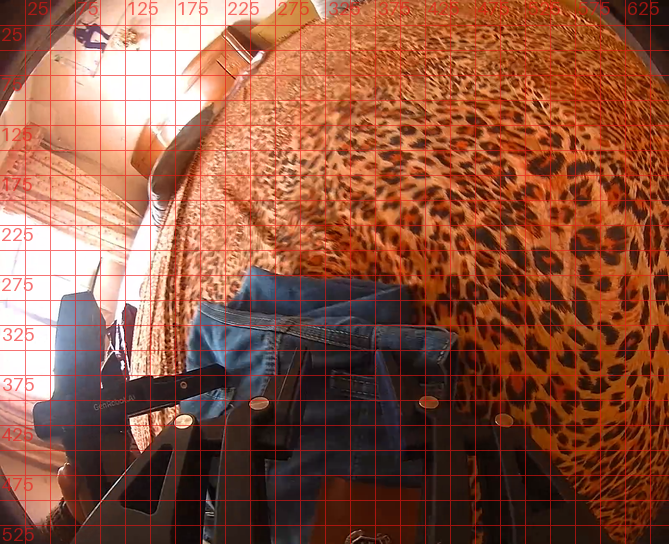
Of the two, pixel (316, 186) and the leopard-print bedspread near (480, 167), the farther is pixel (316, 186).
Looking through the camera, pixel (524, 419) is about 12 centimeters away.
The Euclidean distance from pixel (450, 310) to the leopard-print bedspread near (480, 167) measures 13 centimeters.
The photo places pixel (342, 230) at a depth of 26 centimeters.
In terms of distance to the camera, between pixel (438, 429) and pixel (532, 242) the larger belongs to pixel (532, 242).
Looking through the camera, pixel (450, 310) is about 17 centimeters away.
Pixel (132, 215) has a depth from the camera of 207 centimeters.
